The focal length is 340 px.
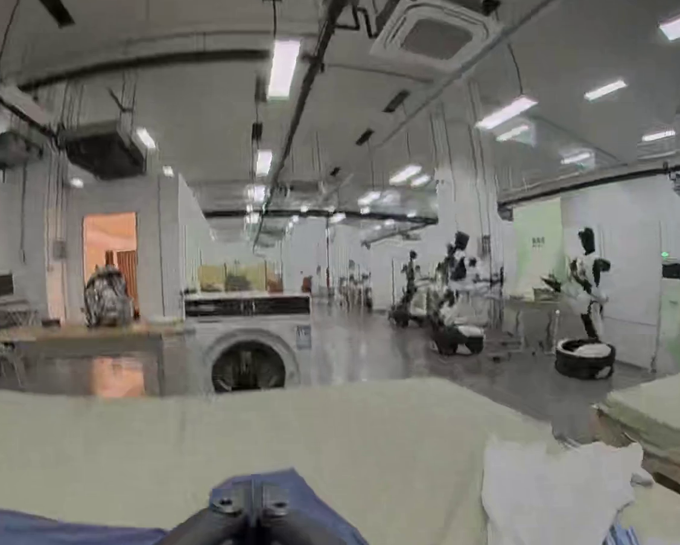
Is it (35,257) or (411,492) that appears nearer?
(411,492)

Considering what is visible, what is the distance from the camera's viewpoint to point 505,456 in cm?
56.1

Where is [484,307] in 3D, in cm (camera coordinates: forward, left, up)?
(573.5, -254.0, -50.7)

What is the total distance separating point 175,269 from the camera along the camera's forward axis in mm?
5898

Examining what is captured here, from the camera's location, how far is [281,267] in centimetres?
765.9

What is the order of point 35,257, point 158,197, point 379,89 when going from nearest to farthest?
point 35,257
point 158,197
point 379,89

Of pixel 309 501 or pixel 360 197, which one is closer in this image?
pixel 309 501

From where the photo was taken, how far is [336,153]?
28.277ft

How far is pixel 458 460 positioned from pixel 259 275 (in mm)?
7283

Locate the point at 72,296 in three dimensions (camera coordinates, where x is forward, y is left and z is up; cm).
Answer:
(516.3, 506.1, -28.5)

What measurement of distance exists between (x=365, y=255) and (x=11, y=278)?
285.14 inches

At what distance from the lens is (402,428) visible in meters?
0.729

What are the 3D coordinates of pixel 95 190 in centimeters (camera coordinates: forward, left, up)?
(546.9, 461.2, 183.4)

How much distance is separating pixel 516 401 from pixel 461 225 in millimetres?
4648

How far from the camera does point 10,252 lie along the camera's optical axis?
4083 millimetres

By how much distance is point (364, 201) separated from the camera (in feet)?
28.367

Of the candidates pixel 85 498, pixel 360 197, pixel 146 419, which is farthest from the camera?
pixel 360 197

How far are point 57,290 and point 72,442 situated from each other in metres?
6.197

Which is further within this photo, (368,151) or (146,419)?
(368,151)

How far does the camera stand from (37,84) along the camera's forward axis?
9.268 ft

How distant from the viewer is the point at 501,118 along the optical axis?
4815mm

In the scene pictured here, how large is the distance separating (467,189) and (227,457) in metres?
7.132

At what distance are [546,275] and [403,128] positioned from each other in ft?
15.729
